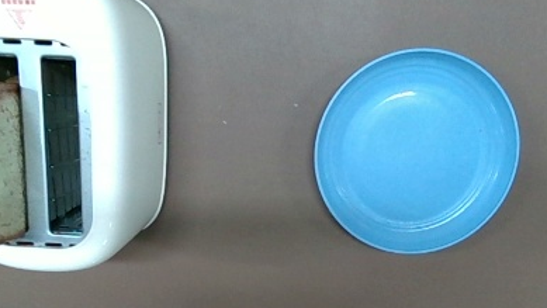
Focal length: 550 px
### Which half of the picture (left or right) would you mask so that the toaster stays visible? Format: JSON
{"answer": "right"}

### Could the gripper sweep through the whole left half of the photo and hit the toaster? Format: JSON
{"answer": "yes"}

